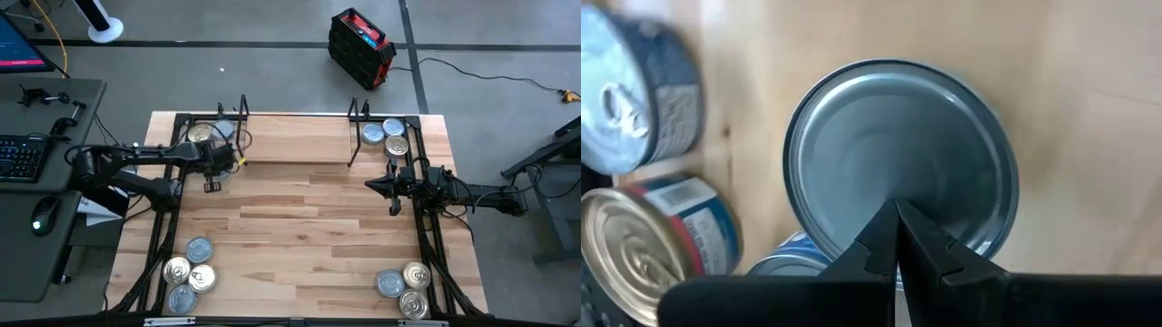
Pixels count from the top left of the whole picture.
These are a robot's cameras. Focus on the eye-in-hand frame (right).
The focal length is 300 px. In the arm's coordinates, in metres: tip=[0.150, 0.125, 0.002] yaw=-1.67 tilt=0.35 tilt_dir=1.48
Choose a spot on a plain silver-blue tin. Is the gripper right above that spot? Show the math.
Plain silver-blue tin: at (898, 158)
Where the gripper would land: (909, 199)
Error right in the image ≈ -0.001 m
Error up in the image ≈ 0.022 m
Image right, in the arm's axes = (cos(yaw), sin(yaw)) = (cos(-1.67), sin(-1.67)) = (-0.099, -0.995)
Image up, in the arm's axes = (-sin(yaw), cos(yaw)) = (0.995, -0.099)
Move = error right * image right + error up * image up = -0.001 * (-0.099, -0.995) + 0.022 * (0.995, -0.099) = (0.022, -0.001) m
Goal = tip + move = (0.150, 0.125) + (0.022, -0.001) = (0.172, 0.124) m
Length of the move = sqrt(0.022^2 + (-0.001)^2) = 0.022 m
Lined up (within 0.02 m)? 0.022 >= 0.02, so no
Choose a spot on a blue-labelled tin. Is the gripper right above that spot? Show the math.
Blue-labelled tin: at (788, 260)
Where the gripper would land: (909, 199)
Error right in the image ≈ -0.046 m
Error up in the image ≈ -0.025 m
Image right, in the arm's axes = (cos(yaw), sin(yaw)) = (cos(-1.67), sin(-1.67)) = (-0.099, -0.995)
Image up, in the arm's axes = (-sin(yaw), cos(yaw)) = (0.995, -0.099)
Move = error right * image right + error up * image up = -0.046 * (-0.099, -0.995) + (-0.025) * (0.995, -0.099) = (-0.020, 0.048) m
Goal = tip + move = (0.150, 0.125) + (-0.020, 0.048) = (0.130, 0.173) m
Length of the move = sqrt((-0.020)^2 + 0.048^2) = 0.052 m
Lined up (within 0.02 m)? 0.052 >= 0.02, so no
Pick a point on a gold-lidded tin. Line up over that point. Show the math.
Gold-lidded tin: at (636, 259)
Where the gripper would land: (909, 199)
Error right in the image ≈ -0.134 m
Error up in the image ≈ -0.040 m
Image right, in the arm's axes = (cos(yaw), sin(yaw)) = (cos(-1.67), sin(-1.67)) = (-0.099, -0.995)
Image up, in the arm's axes = (-sin(yaw), cos(yaw)) = (0.995, -0.099)
Move = error right * image right + error up * image up = -0.134 * (-0.099, -0.995) + (-0.040) * (0.995, -0.099) = (-0.027, 0.137) m
Goal = tip + move = (0.150, 0.125) + (-0.027, 0.137) = (0.123, 0.262) m
Length of the move = sqrt((-0.027)^2 + 0.137^2) = 0.140 m
Already lined up (within 0.02 m)? 0.140 >= 0.02, so no
